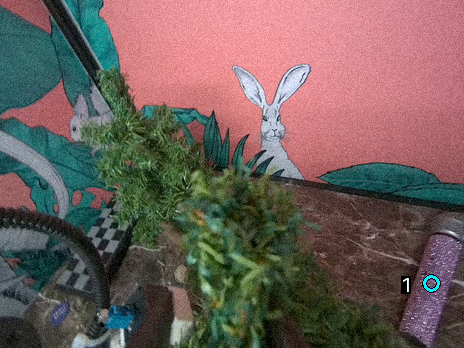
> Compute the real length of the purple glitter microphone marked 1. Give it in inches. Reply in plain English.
close to 9.2 inches
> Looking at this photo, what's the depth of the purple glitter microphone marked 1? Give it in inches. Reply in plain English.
About 13.7 inches.
